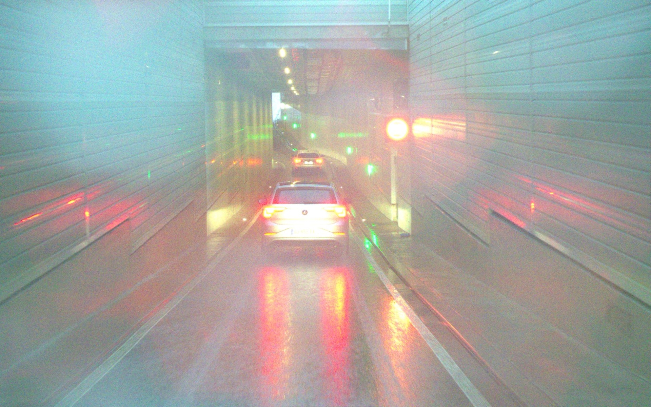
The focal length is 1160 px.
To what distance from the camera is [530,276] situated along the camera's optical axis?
13.4 meters

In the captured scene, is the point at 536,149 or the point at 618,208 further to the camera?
the point at 536,149

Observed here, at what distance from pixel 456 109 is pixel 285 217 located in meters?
3.73

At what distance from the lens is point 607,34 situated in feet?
32.0

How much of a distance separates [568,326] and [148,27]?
8.14 metres

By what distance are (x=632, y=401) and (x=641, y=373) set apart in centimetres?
68

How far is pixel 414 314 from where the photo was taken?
13883mm

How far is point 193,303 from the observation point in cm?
1509

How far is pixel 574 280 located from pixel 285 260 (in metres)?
10.7

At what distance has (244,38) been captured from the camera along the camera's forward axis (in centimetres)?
2741

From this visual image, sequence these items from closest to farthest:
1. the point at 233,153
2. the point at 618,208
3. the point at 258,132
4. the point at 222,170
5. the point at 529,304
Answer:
the point at 618,208, the point at 529,304, the point at 222,170, the point at 233,153, the point at 258,132

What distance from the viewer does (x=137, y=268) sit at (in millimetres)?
15543

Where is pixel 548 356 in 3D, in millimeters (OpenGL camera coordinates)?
(2000, -1385, -10322)

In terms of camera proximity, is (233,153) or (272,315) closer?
(272,315)

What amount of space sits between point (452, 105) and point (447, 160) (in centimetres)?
134

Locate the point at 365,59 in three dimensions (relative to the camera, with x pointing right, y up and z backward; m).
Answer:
(1.23, 4.11, -34.22)

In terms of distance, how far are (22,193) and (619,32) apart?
502 cm

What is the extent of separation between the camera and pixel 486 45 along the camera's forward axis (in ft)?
53.1

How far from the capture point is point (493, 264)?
16411 mm

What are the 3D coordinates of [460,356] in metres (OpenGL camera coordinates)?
(1.23, -1.41, -10.45)

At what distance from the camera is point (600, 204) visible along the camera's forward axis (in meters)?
9.89

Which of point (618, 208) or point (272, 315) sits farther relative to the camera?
point (272, 315)

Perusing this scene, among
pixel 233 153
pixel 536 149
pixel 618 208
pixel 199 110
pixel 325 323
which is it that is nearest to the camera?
pixel 618 208
